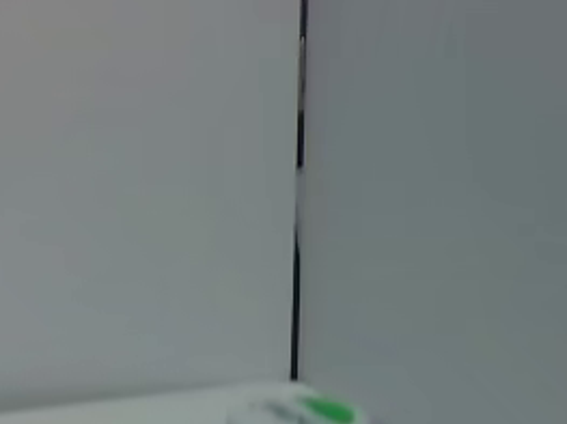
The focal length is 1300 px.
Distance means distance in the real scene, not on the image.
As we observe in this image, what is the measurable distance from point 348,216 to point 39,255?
18.8 centimetres

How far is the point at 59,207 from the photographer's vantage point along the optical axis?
0.797 m

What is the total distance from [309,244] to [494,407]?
0.218 meters

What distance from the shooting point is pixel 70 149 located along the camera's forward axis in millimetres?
792

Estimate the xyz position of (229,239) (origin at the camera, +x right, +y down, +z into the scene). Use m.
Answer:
(-0.035, 0.018, 0.844)

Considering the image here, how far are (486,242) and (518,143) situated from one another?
0.059 metres

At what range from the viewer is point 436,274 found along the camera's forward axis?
0.715 m

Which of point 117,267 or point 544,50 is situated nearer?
point 544,50

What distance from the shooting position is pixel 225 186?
836mm

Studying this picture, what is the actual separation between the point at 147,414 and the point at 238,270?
117mm

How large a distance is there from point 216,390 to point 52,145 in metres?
0.191

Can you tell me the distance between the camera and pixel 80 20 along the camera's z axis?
0.780 metres

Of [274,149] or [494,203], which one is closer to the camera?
[494,203]

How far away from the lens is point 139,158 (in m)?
0.810

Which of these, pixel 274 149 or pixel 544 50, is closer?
pixel 544 50

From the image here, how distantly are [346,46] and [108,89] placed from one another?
0.144 m

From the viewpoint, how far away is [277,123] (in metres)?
0.843

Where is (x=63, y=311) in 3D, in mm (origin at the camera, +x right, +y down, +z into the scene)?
(-135, 61, 809)

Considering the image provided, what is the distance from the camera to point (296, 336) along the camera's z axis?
2.871 ft

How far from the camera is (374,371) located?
0.783 meters

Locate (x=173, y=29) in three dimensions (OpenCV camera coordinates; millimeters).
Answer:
(-66, -110, 803)
